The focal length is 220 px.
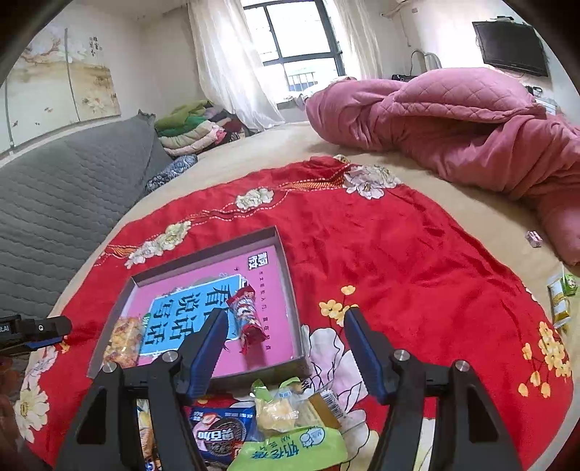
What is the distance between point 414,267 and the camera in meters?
0.247

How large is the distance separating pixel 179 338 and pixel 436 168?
627 millimetres

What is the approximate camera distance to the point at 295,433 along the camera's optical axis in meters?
0.113

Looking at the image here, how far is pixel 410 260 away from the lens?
25.6 cm

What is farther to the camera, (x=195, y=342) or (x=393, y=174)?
(x=393, y=174)

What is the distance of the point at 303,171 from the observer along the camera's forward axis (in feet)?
1.679

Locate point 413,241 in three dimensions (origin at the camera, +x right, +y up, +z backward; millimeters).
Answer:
(176, 17, -276)

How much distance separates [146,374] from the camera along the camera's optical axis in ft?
0.202

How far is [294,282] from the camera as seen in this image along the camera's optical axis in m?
0.275

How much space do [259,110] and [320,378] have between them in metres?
2.746

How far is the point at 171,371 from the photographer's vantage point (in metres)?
0.064

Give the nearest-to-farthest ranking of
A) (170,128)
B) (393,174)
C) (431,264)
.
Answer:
(431,264) → (393,174) → (170,128)

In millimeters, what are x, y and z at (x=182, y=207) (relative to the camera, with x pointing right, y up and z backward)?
(-315, 138, -607)

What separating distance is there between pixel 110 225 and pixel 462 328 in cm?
121.2

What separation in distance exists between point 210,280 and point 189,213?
1.050 ft

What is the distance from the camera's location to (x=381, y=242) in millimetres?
285

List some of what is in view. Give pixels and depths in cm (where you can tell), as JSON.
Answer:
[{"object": "clear yellow snack", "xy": [279, 409]}, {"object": "red wrapped snack", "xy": [248, 319], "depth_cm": 19.3}, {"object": "blue Oreo pack", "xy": [221, 431], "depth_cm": 13.4}, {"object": "green packet", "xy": [290, 449]}, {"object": "pink quilt", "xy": [453, 120]}, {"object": "grey quilted headboard", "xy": [65, 203]}]
